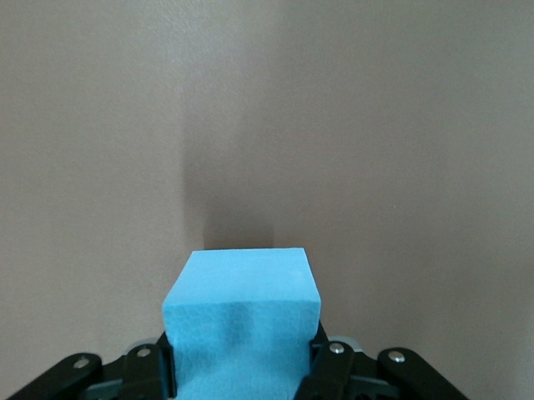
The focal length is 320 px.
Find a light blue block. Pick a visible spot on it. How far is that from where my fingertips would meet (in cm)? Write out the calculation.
Where the fingertips would meet: at (247, 318), depth: about 16.4 cm
Light blue block: at (242, 308), depth: about 11.9 cm
Ahead = object depth - fingertip depth = 11.9 - 16.4 = -4.5 cm
Right of the fingertips: about 0.1 cm
Down from the fingertips: about -2.0 cm
Total distance = sqrt(ahead^2 + right^2 + down^2) = sqrt((-4.5)^2 + 0.1^2 + (-2.0)^2) = 4.9 cm
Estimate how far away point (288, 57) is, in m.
0.169
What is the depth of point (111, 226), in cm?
18.2
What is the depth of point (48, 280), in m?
0.188
